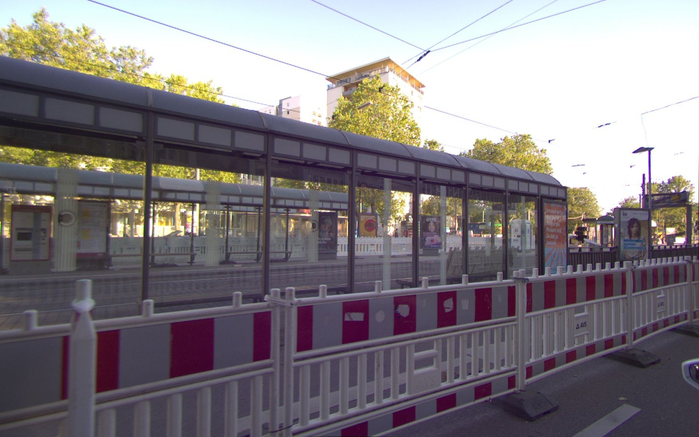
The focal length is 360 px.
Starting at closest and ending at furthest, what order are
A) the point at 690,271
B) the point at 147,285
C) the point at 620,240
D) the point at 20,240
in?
the point at 690,271 < the point at 147,285 < the point at 20,240 < the point at 620,240

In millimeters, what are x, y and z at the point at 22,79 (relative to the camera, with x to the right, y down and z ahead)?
(-3091, -1273, 3362)

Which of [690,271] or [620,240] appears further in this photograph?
[620,240]

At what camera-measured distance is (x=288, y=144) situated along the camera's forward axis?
486cm

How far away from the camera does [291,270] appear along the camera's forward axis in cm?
1252

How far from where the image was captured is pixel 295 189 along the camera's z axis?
578 inches

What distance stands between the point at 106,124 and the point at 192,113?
0.90 metres

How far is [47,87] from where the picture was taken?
340cm

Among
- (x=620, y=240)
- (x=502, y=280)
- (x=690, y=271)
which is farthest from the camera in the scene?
(x=620, y=240)

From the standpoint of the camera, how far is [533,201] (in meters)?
8.79

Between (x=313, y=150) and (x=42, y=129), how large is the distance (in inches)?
137

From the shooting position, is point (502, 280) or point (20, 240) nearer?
point (502, 280)

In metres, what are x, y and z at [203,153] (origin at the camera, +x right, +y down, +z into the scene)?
(-2.42, -1.05, 5.83)

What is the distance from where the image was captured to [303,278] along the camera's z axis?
35.1 ft

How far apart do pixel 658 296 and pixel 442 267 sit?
3.08 metres

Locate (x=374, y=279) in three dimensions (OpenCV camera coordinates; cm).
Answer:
(68, 169, 1074)

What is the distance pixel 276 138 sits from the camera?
188 inches

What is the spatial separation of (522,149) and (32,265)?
64.6 meters

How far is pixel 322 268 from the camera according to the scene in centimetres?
1364

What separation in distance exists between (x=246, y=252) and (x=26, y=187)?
7.33 meters

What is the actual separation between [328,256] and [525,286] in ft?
33.3

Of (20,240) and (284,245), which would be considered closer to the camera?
(20,240)

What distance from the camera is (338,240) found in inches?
713
